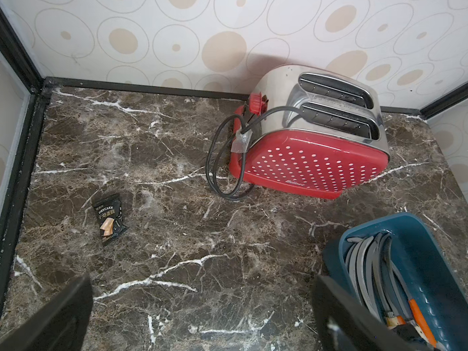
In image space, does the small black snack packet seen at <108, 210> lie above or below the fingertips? above
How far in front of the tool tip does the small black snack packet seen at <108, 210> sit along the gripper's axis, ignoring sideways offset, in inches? 10.7
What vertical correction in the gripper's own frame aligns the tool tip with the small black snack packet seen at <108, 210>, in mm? down 175
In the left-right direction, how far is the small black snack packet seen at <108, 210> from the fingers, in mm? left 175
